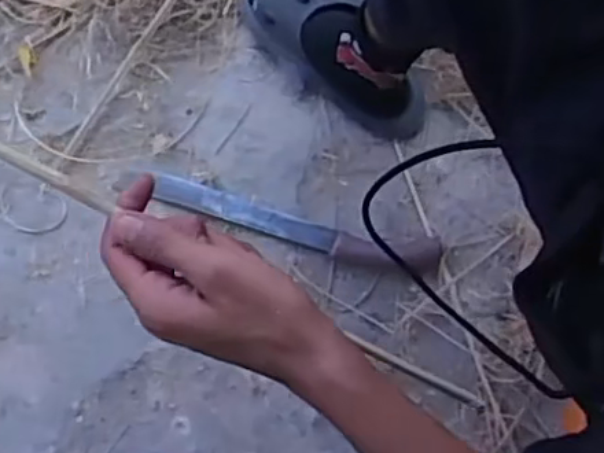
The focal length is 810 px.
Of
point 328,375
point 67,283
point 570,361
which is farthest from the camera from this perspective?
point 67,283

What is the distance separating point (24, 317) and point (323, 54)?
512 millimetres

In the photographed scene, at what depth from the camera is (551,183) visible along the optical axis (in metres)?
0.697

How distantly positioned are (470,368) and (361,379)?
0.618 m

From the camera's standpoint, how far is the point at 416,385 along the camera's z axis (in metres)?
0.988

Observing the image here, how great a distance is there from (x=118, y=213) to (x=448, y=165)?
691 millimetres

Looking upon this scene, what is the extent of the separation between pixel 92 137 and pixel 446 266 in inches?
19.42

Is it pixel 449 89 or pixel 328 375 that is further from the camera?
pixel 449 89

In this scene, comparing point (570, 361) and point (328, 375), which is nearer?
point (328, 375)

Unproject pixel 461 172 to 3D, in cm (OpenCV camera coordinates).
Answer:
(21.0, -7.1, 105.7)

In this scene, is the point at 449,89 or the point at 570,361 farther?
the point at 449,89

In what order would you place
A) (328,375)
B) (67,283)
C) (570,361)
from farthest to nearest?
(67,283)
(570,361)
(328,375)

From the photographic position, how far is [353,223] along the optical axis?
103.0cm

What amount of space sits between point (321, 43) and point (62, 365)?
1.740ft

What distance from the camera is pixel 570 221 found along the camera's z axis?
1.687ft

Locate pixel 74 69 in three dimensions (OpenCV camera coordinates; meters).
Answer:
(-0.309, -0.214, 1.093)

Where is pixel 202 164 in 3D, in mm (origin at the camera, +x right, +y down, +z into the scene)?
(-132, -83, 1067)

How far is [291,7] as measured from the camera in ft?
3.401

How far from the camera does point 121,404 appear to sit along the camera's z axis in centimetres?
100.0

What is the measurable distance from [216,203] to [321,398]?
0.635 m

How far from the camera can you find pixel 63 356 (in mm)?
1010

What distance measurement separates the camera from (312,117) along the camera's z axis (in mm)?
1072

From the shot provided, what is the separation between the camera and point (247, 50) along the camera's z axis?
1.098m
